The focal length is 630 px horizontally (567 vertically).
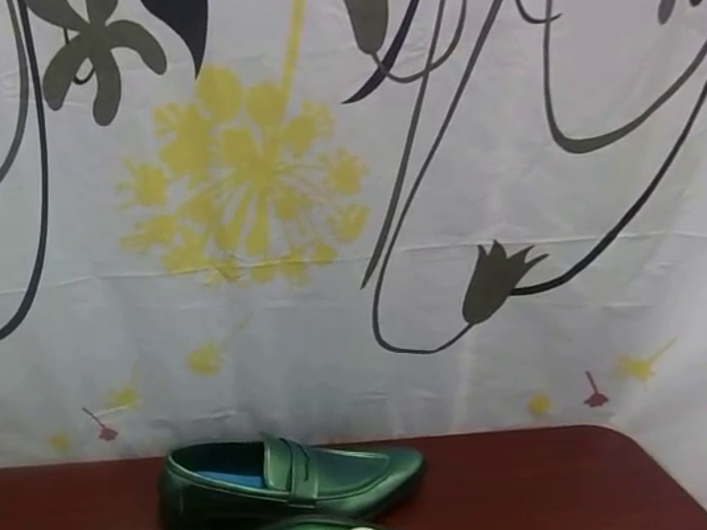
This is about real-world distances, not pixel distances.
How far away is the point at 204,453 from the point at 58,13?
498 mm

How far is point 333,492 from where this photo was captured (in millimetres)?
659

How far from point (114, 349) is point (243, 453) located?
0.191 metres

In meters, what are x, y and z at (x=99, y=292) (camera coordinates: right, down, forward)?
(-0.256, 0.028, 0.615)

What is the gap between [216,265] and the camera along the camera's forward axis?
64.6 cm

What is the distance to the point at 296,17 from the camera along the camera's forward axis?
557 millimetres

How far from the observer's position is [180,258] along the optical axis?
62.7 centimetres

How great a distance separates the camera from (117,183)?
57.5 cm

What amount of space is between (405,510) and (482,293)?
0.272 m

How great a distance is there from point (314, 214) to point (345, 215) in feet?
0.104

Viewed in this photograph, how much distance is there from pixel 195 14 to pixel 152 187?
0.168 meters

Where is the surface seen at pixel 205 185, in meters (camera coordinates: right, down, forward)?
(-0.138, -0.086, 0.600)

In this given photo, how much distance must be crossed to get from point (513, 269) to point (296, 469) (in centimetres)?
32.7

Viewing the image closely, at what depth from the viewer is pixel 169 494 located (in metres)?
0.614

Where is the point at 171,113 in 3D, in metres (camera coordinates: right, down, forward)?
(-0.162, -0.154, 0.567)

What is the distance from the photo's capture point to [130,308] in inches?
25.07

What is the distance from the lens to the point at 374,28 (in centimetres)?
58.6

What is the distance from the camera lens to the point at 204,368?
2.295 ft
